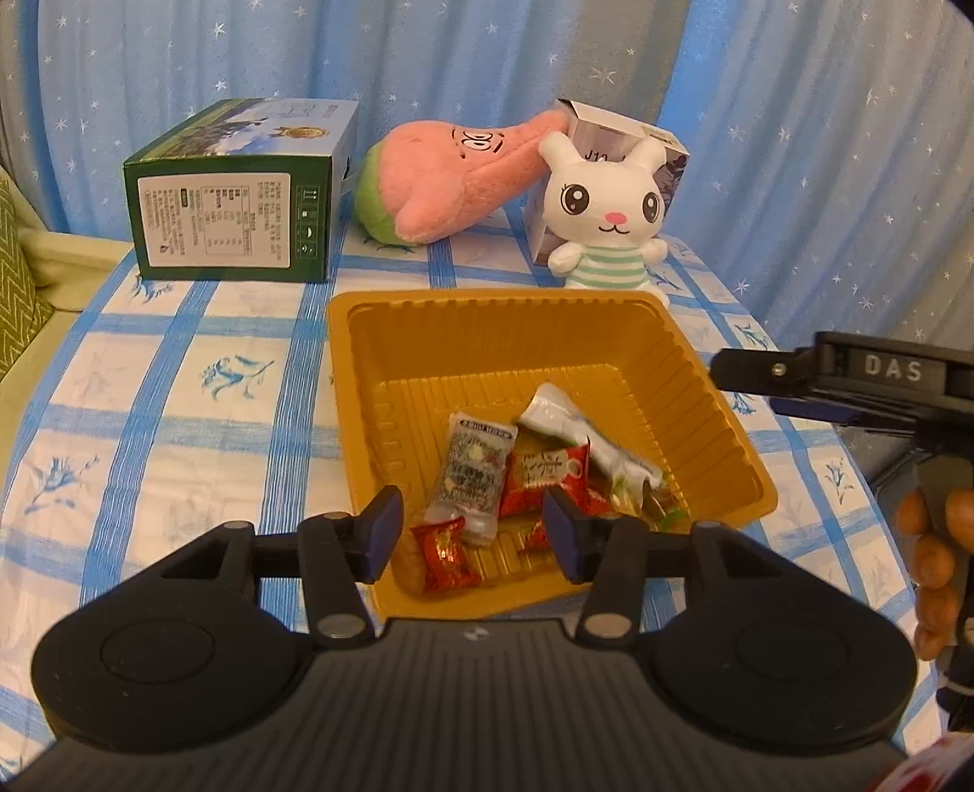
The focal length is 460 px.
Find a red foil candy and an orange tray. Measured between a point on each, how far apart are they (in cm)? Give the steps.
Red foil candy: pixel (563, 468), depth ≈ 26.2 cm
Orange tray: pixel (414, 359), depth ≈ 32.8 cm
Difference across the image ≈ 11.8 cm
Depth difference = 32.8 - 26.2 = 6.6 cm
Distance = √(difference across the image² + depth difference²) = √(11.8² + 6.6²) = 13.5 cm
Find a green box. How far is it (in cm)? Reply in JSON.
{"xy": [235, 194], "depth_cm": 32.3}
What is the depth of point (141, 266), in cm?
34.5
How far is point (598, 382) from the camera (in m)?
0.380
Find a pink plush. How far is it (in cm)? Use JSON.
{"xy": [441, 177], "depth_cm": 41.0}
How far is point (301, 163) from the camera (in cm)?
31.9
